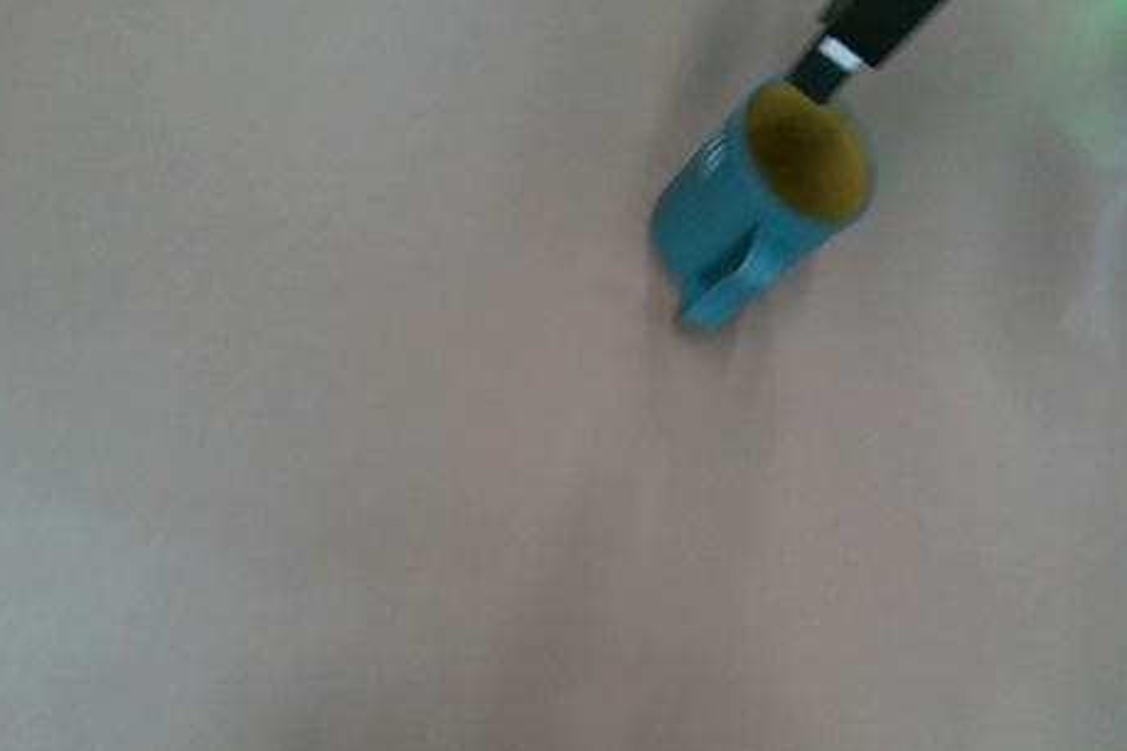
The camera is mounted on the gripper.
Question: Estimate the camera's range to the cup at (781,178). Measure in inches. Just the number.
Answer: 17.6

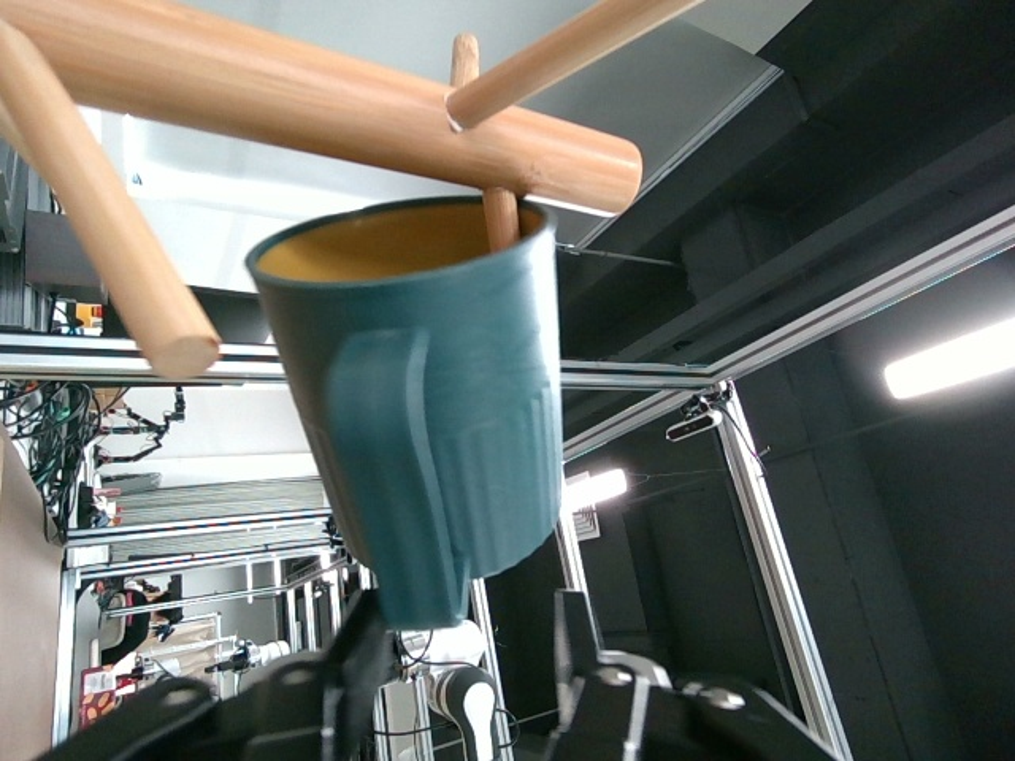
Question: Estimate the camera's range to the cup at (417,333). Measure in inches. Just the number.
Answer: 4.0

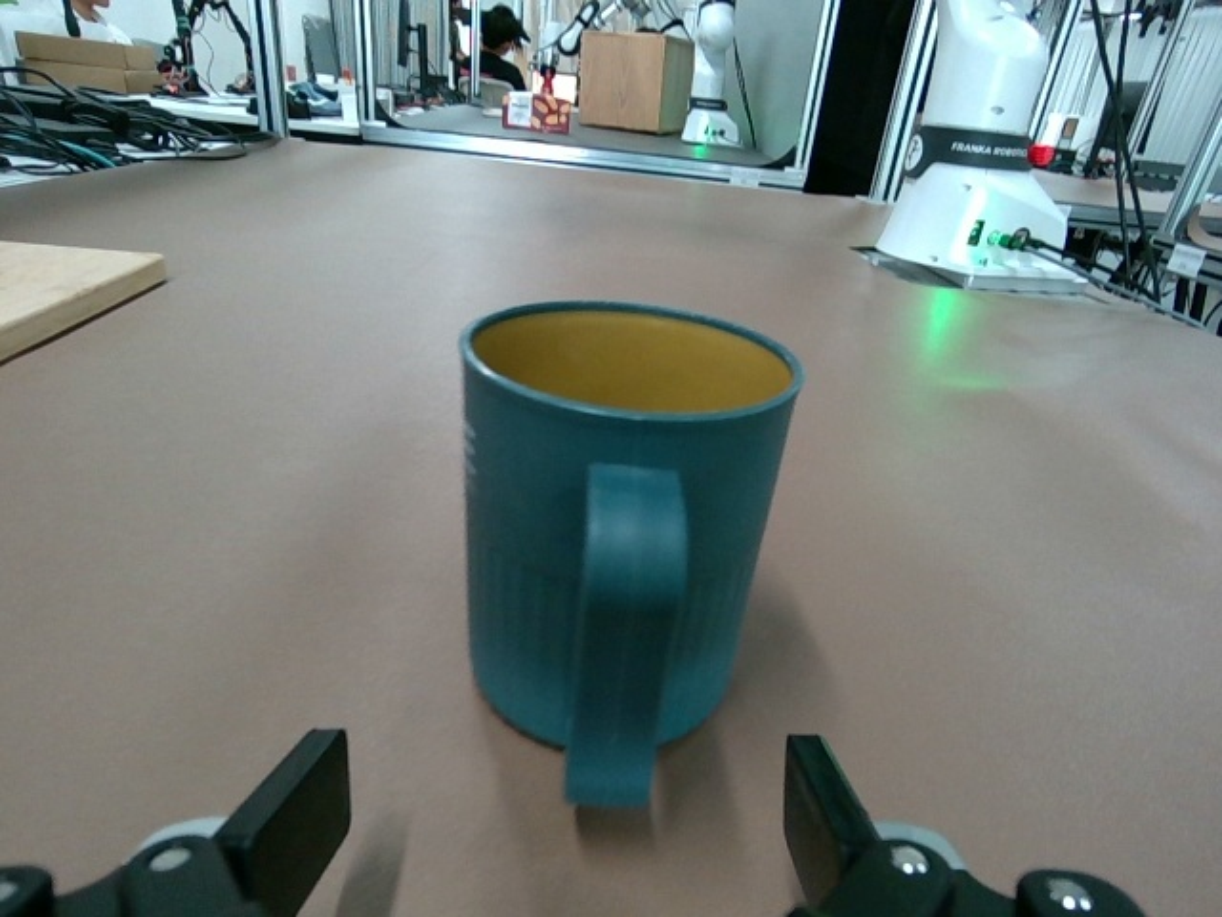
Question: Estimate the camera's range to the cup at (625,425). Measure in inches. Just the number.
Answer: 5.6

